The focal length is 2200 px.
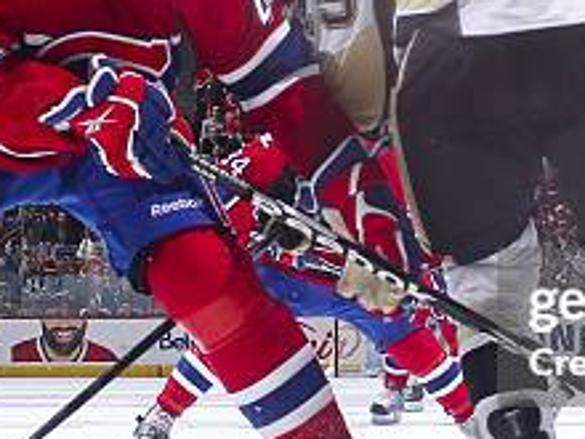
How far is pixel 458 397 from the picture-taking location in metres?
5.54

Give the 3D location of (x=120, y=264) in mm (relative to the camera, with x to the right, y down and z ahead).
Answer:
(-298, 78, 3832)

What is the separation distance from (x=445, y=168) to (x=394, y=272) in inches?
13.1

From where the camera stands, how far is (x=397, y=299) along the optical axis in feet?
12.3

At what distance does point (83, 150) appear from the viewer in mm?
3780

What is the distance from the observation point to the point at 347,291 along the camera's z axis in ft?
12.4

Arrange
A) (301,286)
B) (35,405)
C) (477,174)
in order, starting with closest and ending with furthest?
(477,174) < (301,286) < (35,405)

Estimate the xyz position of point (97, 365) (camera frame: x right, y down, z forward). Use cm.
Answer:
(-122, 91, 1378)

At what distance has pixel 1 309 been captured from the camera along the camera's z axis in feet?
44.7

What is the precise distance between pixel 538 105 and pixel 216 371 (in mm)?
705

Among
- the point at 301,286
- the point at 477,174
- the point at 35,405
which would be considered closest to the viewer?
the point at 477,174

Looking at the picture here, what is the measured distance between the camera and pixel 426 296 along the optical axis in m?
3.69

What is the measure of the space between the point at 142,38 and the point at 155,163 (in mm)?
272

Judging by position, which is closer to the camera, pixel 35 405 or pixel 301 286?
pixel 301 286

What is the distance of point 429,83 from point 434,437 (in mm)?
3907

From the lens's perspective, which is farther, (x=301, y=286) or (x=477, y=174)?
(x=301, y=286)

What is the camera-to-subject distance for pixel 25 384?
41.9 feet

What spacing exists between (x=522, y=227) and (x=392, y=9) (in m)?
0.43

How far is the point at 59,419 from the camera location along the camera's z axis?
14.4 feet

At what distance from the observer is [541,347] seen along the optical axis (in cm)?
352

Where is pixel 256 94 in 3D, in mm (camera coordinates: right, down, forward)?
(-62, -215, 3783)

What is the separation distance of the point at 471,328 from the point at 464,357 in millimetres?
53

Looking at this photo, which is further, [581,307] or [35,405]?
[35,405]
